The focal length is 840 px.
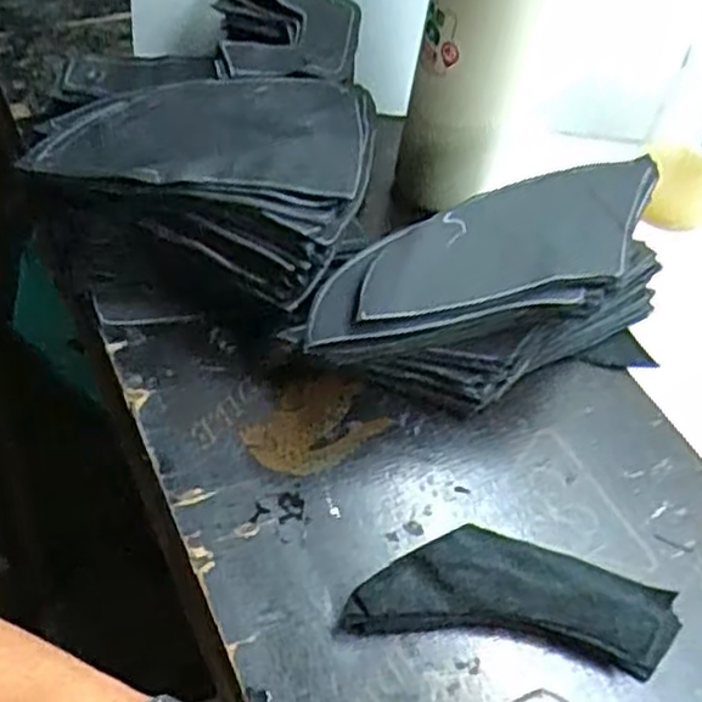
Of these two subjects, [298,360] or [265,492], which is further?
[298,360]

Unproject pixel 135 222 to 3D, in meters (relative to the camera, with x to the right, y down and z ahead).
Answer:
(-0.118, -0.070, 0.457)

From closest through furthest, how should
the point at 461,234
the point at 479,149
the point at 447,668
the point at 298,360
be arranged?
the point at 447,668 < the point at 461,234 < the point at 298,360 < the point at 479,149

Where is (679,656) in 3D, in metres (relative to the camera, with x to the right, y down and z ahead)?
(0.150, 0.140, 0.385)

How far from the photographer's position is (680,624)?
1.285 ft

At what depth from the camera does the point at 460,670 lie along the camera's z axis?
1.215ft

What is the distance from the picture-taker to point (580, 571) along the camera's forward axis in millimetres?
387

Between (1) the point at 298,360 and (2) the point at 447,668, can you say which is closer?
(2) the point at 447,668

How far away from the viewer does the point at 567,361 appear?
1.566 feet

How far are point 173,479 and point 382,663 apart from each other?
0.441ft

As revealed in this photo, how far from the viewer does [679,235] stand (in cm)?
55.0

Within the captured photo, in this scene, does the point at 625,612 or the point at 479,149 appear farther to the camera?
the point at 479,149

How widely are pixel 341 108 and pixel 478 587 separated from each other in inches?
10.03

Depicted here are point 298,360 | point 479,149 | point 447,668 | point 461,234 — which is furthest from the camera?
point 479,149

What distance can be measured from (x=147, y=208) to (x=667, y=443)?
30.5 cm

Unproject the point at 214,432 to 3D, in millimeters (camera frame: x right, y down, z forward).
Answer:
(-71, 42, 430)

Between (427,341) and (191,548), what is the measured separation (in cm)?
15.1

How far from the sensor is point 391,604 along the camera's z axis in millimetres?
370

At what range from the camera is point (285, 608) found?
1.242 ft

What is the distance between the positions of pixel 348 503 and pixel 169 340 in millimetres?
140

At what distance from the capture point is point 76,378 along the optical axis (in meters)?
0.90

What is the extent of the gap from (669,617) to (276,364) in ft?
0.76

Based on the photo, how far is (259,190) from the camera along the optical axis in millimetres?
436
